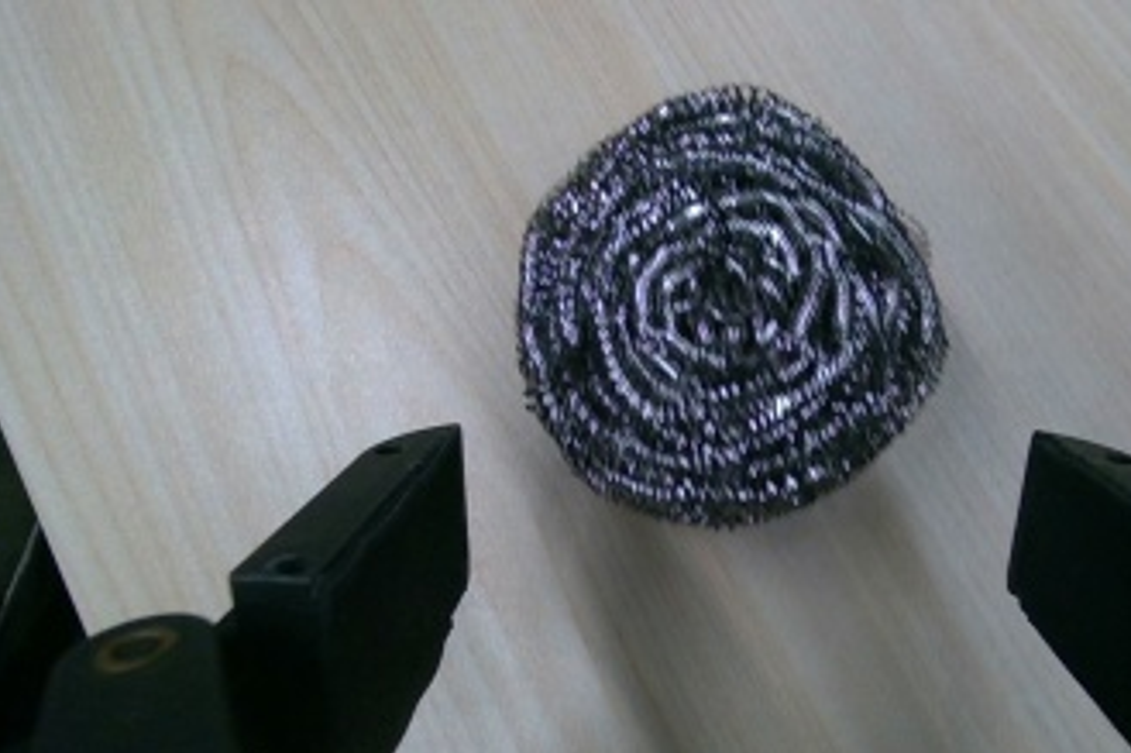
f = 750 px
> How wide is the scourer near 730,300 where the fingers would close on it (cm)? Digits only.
5.4
